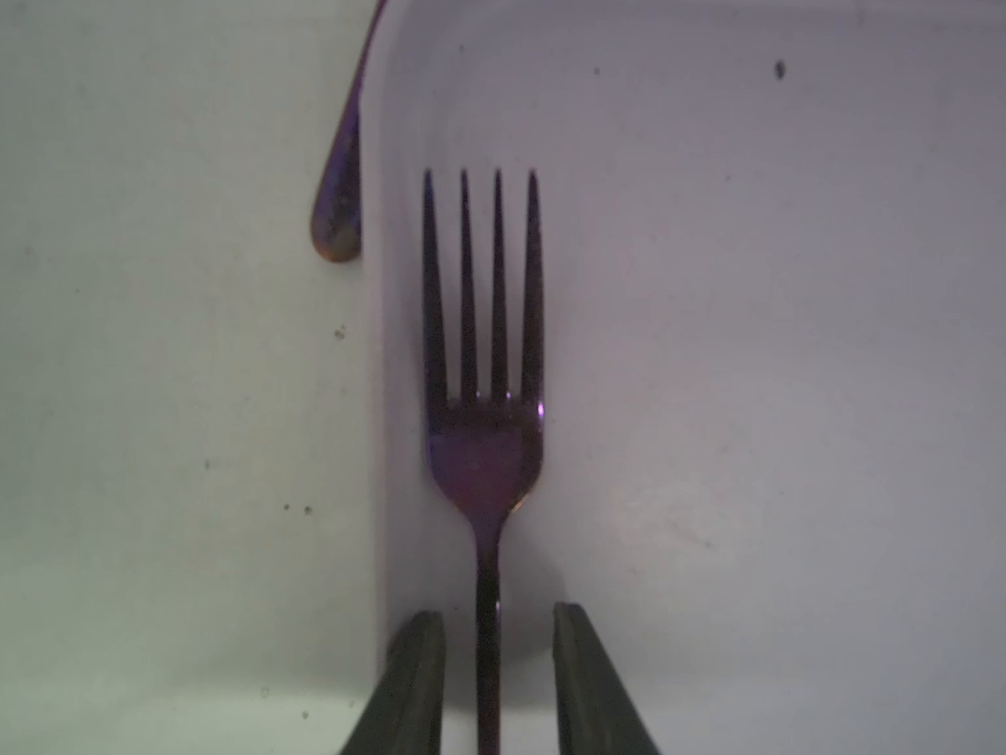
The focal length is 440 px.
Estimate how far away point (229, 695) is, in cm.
9.9
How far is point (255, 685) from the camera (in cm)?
9.9
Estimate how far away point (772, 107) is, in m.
0.082
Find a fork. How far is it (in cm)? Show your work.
Location: (483, 429)
Edges: (431, 470), (541, 469)
Size in the image = sqrt((541 - 431)**2 + (470 - 469)**2) = 110 px
Physical size ~ 2.2 cm
Depth = focal length * physical size / size in the image = 440 * 2.2 / 110 = 8.8 cm
